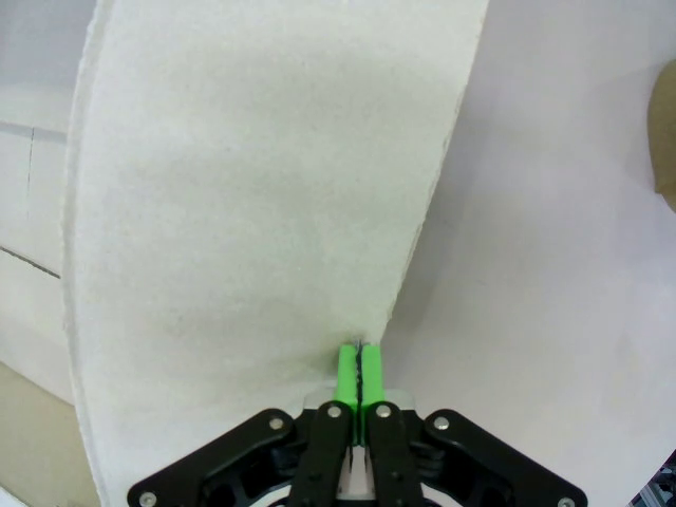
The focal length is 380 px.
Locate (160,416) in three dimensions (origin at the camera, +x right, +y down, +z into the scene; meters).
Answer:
(-0.068, 0.059, 0.124)

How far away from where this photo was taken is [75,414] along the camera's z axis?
240 mm

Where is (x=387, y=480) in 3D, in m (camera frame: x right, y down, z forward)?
(0.011, 0.047, 0.072)

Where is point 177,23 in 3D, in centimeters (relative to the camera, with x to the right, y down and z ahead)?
(-4.2, -6.3, 7.9)

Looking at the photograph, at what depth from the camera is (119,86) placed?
0.081 metres

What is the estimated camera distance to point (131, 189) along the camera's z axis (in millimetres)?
93

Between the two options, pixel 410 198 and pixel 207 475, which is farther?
pixel 410 198

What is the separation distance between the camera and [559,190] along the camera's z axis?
0.173 meters

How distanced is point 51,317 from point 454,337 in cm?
27.6

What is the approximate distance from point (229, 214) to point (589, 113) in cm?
18.6

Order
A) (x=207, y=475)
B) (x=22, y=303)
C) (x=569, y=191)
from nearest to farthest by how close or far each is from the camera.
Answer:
1. (x=207, y=475)
2. (x=569, y=191)
3. (x=22, y=303)

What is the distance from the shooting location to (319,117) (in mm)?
99

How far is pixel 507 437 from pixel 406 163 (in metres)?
0.217

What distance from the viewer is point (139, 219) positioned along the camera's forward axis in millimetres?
97

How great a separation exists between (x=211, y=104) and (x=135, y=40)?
0.029m

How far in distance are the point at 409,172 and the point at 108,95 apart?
0.090 meters

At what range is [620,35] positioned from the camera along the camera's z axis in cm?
13.9

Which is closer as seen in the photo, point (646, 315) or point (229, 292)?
point (229, 292)

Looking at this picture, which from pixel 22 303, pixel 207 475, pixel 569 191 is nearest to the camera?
pixel 207 475

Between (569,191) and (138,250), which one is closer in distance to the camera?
(138,250)

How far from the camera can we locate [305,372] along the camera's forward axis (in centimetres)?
13.4

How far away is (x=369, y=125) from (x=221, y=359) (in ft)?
0.296

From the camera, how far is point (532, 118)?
163 millimetres
